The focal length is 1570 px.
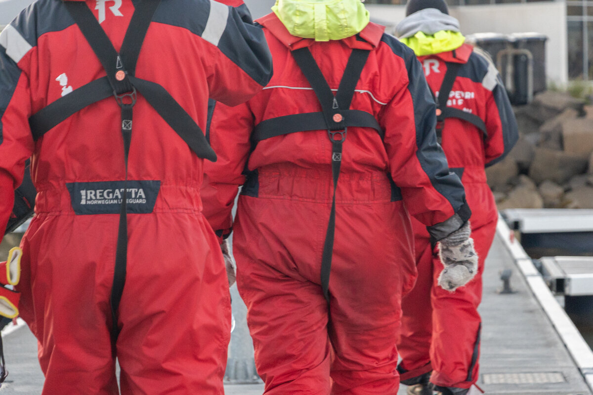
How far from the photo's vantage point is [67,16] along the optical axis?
4.70 metres

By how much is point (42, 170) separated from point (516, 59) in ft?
123

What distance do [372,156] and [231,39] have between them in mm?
1390

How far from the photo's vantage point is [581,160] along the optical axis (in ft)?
126

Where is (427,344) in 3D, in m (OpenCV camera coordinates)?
(0.73, 0.82, 8.71)

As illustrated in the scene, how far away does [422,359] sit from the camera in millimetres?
8758

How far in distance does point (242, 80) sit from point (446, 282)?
198 cm

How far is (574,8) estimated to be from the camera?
5359 cm

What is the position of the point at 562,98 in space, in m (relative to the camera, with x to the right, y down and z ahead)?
(7.16, -2.67, 42.16)

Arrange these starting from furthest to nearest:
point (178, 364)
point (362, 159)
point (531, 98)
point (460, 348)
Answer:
point (531, 98) → point (460, 348) → point (362, 159) → point (178, 364)

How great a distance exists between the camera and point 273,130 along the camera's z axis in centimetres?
623

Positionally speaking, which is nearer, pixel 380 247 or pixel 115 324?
pixel 115 324

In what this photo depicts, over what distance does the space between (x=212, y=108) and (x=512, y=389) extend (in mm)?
3401

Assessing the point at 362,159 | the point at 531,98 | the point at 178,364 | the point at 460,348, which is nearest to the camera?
the point at 178,364

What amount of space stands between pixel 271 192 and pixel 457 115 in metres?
2.32

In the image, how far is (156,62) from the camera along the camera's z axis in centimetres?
470

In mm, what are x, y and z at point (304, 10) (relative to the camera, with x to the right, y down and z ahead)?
(30, -741, 6207)

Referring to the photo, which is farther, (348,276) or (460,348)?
(460,348)

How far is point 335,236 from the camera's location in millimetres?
6105

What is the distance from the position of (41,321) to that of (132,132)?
659 mm

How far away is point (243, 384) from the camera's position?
9.04 metres

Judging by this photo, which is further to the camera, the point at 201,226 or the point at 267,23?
the point at 267,23

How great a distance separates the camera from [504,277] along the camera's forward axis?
44.5 ft
